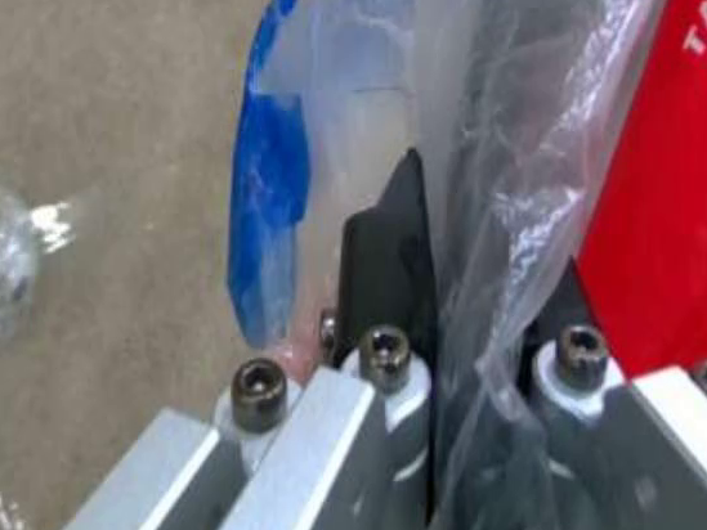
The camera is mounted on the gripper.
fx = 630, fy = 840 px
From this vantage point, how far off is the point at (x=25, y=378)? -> 48.9cm.
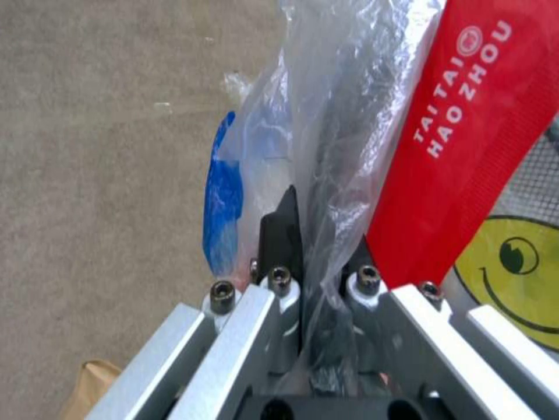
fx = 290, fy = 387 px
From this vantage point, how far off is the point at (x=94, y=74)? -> 61.9cm.
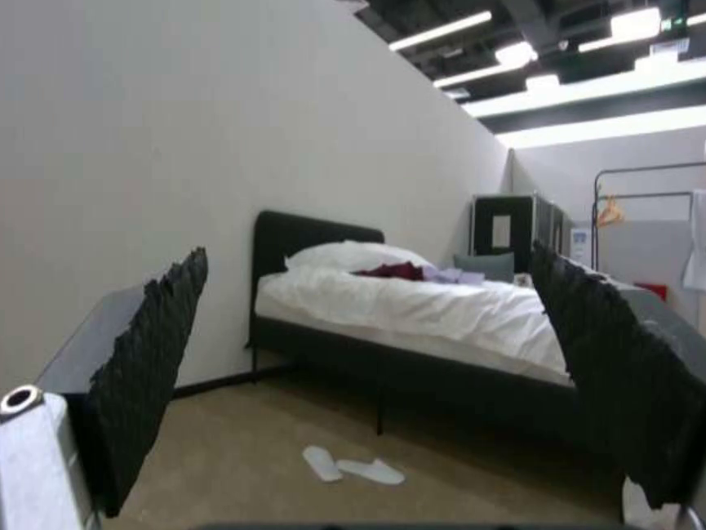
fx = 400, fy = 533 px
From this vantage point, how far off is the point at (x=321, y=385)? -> 247.4cm.
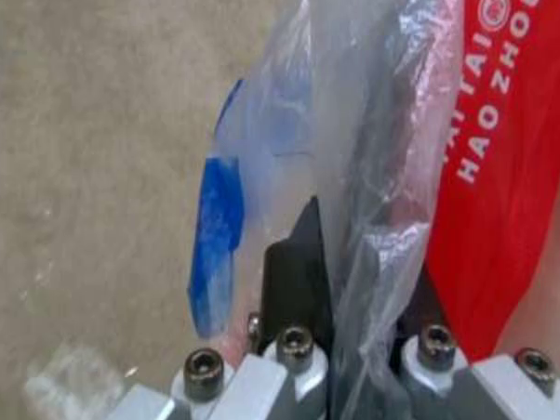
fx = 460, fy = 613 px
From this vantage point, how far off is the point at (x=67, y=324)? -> 50.6cm.
